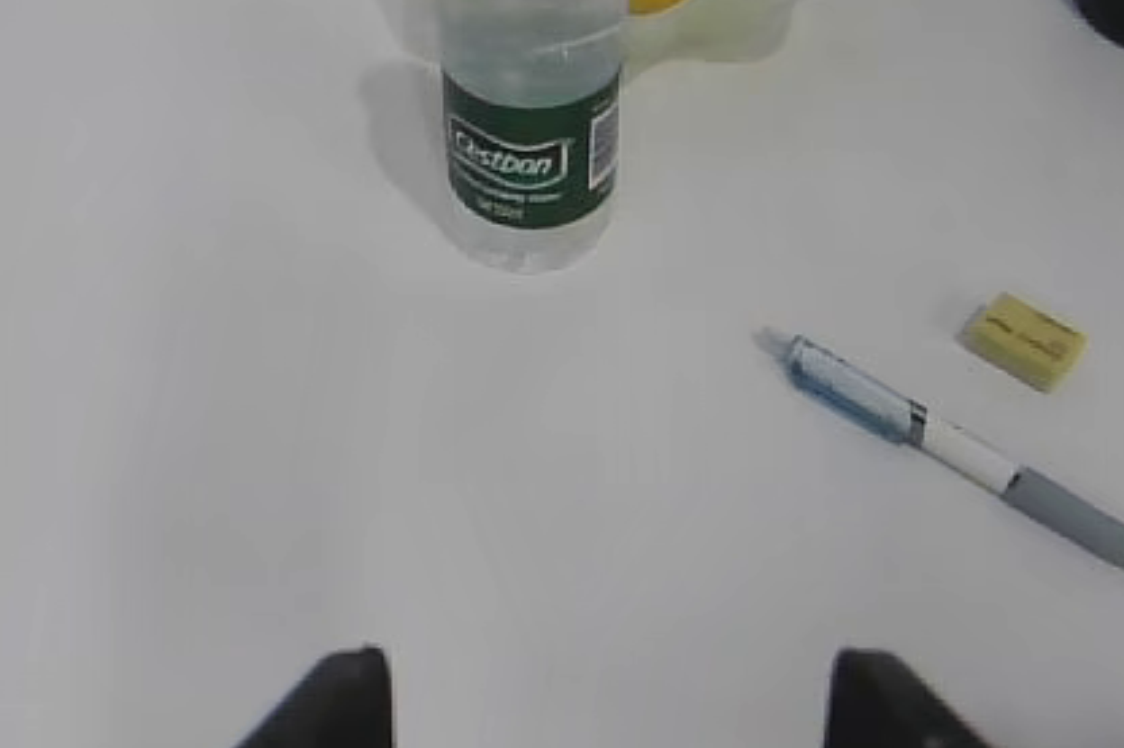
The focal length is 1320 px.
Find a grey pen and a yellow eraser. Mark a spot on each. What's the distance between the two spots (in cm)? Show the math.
Grey pen: pixel (820, 371), depth ≈ 44.1 cm
Yellow eraser: pixel (1011, 333), depth ≈ 44.7 cm
Gap across the image ≈ 6.6 cm
Depth gap = 44.7 − 44.1 = 0.6 cm
Distance = √(gap across the image² + depth gap²) = √(6.6² + 0.6²) = 6.6 cm
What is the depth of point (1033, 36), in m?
0.563
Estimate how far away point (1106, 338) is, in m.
0.460
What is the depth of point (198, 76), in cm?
53.4
